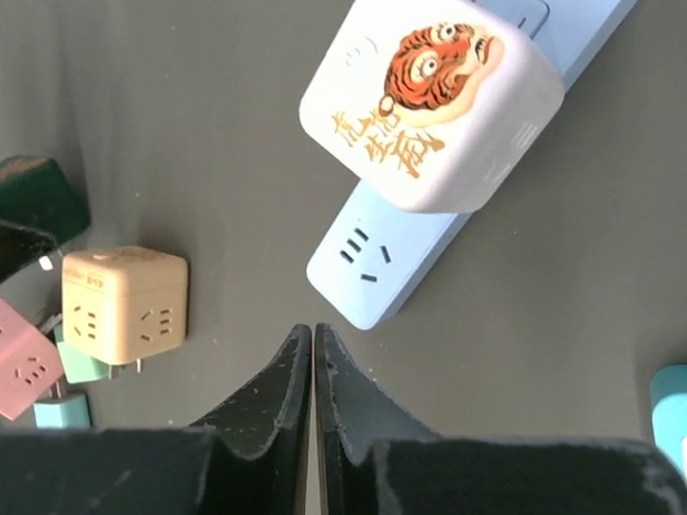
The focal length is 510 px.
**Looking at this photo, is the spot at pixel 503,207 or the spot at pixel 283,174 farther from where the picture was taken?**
The spot at pixel 283,174

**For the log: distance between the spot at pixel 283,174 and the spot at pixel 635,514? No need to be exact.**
256 millimetres

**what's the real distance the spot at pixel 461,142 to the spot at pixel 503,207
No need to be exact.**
89 millimetres

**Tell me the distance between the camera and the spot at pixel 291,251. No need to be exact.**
276 millimetres

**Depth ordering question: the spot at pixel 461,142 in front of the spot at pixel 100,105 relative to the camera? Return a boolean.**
True

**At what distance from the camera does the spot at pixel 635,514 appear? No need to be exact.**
31 millimetres

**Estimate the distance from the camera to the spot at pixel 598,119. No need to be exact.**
197 millimetres

